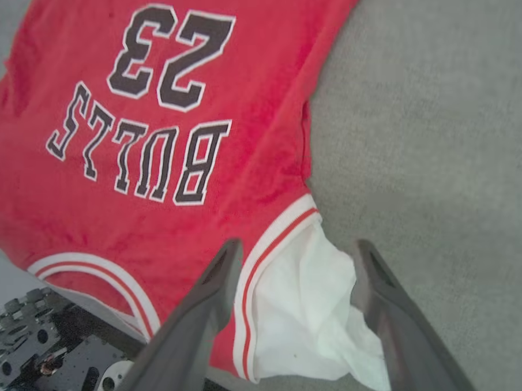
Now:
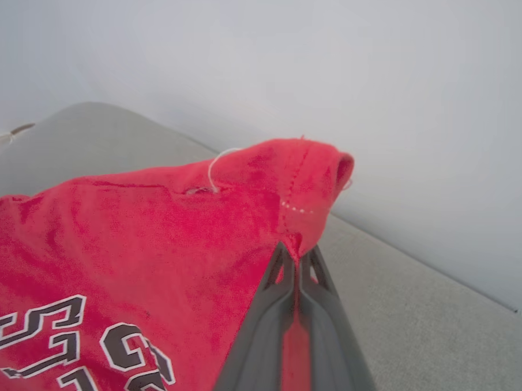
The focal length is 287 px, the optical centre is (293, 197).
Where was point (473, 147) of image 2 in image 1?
out of view
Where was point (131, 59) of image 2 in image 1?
out of view
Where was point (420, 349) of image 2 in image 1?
out of view
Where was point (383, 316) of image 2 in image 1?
out of view
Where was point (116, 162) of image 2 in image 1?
out of view
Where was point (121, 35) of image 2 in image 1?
out of view
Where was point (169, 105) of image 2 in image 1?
out of view
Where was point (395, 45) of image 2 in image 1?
out of view
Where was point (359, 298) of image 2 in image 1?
out of view
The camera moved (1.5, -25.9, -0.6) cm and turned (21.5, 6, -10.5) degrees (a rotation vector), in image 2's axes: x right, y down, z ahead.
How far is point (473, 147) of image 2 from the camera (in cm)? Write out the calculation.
Match in image 1: out of view, so can't triangulate
Depth ≈ 35.5 cm
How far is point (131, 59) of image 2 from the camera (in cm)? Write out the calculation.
Match in image 1: out of view, so can't triangulate
Depth ≈ 52.7 cm
